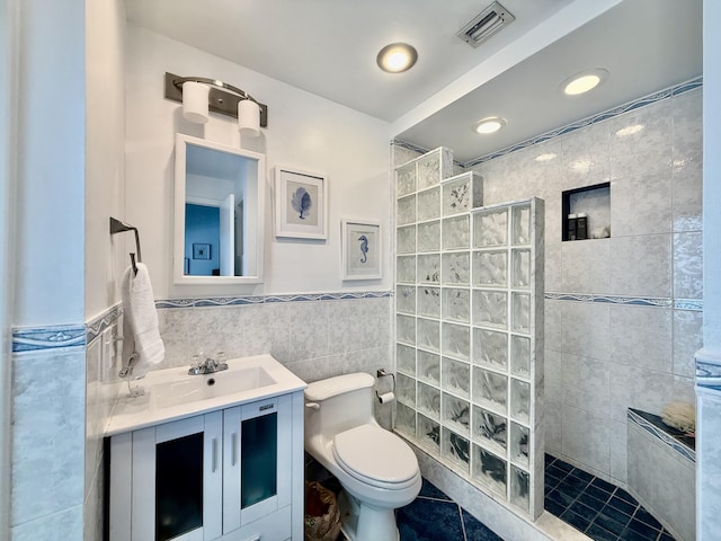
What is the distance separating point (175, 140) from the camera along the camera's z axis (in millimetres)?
1342

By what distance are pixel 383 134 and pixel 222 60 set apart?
3.48 feet

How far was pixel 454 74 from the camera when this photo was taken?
1.59 m

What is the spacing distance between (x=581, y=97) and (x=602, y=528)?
227 centimetres

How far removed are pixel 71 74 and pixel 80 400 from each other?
0.69m

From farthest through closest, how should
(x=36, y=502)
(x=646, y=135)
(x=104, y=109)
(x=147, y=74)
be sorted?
1. (x=646, y=135)
2. (x=147, y=74)
3. (x=104, y=109)
4. (x=36, y=502)

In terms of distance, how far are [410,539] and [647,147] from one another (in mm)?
2413

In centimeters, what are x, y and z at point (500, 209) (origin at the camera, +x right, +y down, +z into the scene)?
(68, -30, 141)

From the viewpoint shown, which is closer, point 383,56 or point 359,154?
point 383,56

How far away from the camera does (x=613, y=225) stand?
1744 mm

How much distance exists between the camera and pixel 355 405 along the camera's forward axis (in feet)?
5.46

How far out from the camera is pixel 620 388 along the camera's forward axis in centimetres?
171

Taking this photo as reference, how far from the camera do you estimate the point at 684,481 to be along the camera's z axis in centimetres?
135

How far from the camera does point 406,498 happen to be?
122 cm

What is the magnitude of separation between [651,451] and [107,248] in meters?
2.59

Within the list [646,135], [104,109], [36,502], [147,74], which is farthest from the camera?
[646,135]

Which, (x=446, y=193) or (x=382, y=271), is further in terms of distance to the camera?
(x=382, y=271)

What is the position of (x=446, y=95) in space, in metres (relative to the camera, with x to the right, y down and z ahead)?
(0.50, -1.02, 1.69)

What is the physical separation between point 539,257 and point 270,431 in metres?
1.35

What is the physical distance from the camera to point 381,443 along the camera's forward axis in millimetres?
1475

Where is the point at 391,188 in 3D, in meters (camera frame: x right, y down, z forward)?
(0.22, -0.59, 2.09)

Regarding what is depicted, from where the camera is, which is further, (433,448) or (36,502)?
(433,448)

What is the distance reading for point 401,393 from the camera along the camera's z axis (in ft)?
6.65
